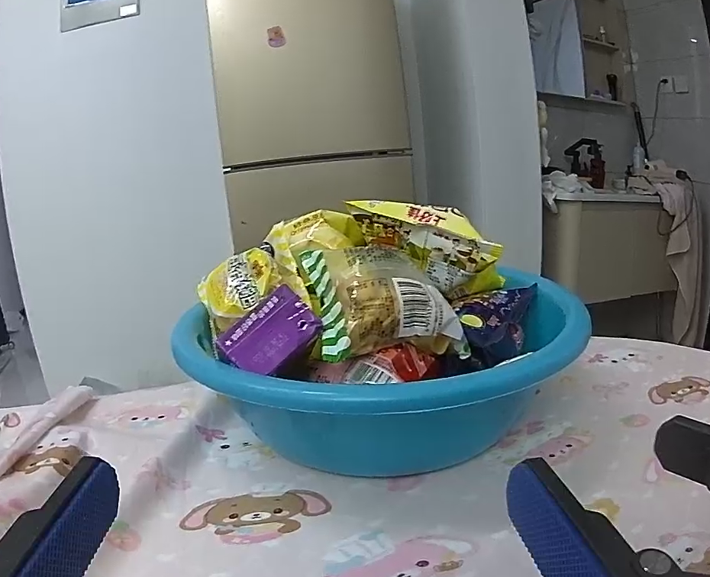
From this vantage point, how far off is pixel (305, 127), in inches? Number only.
47
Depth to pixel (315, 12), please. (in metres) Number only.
1.13
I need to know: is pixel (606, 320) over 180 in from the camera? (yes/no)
no
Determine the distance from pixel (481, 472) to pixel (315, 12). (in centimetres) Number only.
123
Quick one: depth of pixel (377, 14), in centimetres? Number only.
117
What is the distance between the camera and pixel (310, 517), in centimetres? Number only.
27
